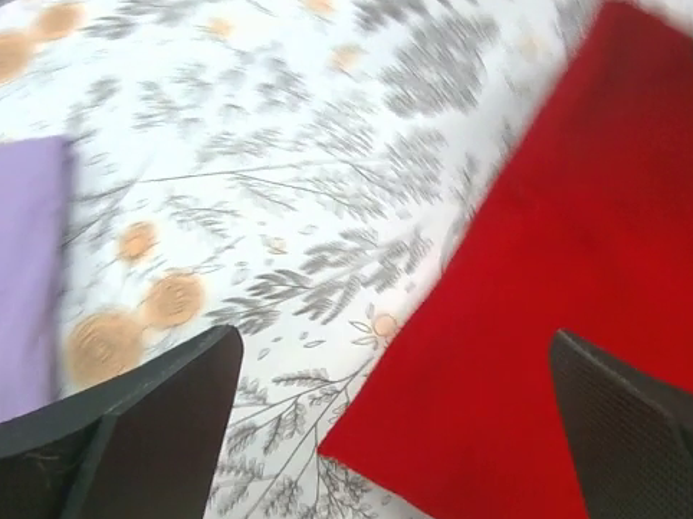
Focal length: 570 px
To push the red cloth at (673,217) off the farther of the photo's left and right edges, which side of it do I poke, left or right?
A. right B. left
A
If the camera swivels sideways, in which direction, right or left, is the lilac t-shirt at (9,189) lost before it is ever centred?
A. left B. right
B
Would the lilac t-shirt at (9,189) be on the left or right hand side of a person looking over the camera's shoulder?
A. left B. right
A
Suppose a camera move to centre the red cloth at (673,217) is too large. Which side of centre will the red cloth at (673,217) end up on, left or right?
A. right B. left
B
